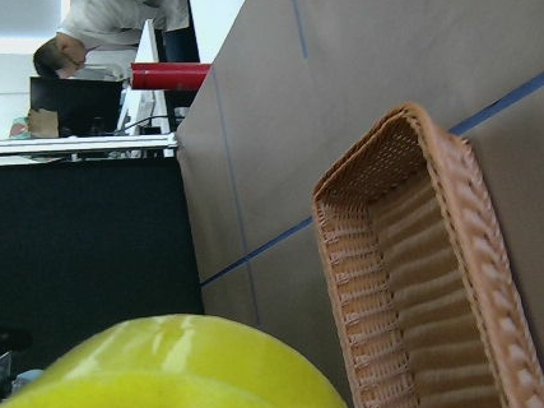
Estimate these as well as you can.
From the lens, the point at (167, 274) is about 149.8 centimeters away.
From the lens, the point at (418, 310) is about 60.3 centimeters away.
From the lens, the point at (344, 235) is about 67.1 centimeters away.
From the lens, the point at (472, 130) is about 51.5 centimeters away.
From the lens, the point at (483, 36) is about 49.3 centimeters away.
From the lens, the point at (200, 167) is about 138.1 centimeters away.
